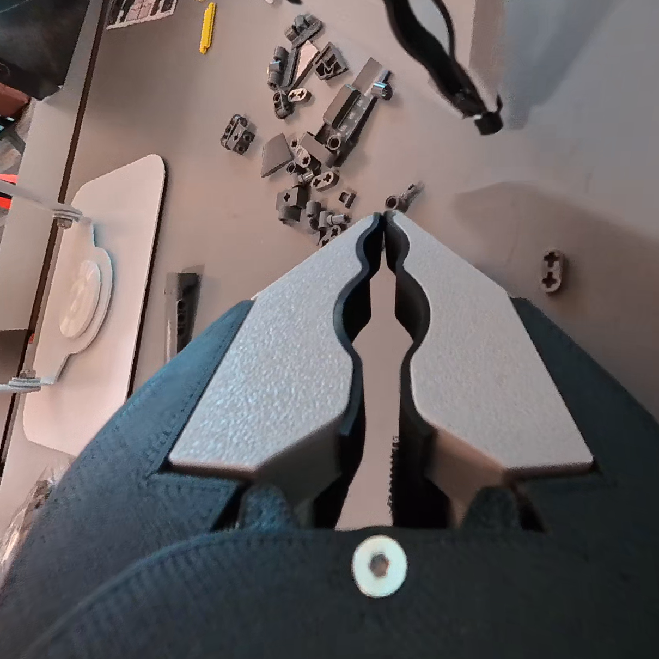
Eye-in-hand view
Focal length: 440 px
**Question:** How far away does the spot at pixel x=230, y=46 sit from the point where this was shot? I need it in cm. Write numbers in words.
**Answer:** thirty centimetres

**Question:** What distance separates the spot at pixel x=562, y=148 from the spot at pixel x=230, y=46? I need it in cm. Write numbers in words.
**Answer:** twenty-seven centimetres

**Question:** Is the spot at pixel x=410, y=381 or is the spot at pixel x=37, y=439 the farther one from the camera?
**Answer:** the spot at pixel x=37, y=439

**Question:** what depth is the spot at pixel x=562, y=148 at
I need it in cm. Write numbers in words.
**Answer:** fourteen centimetres

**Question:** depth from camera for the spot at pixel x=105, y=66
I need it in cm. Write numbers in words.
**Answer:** forty-six centimetres

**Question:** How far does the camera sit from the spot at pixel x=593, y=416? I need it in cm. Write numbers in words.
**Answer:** seven centimetres

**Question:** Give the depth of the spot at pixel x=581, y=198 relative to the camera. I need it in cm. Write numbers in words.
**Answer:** fourteen centimetres

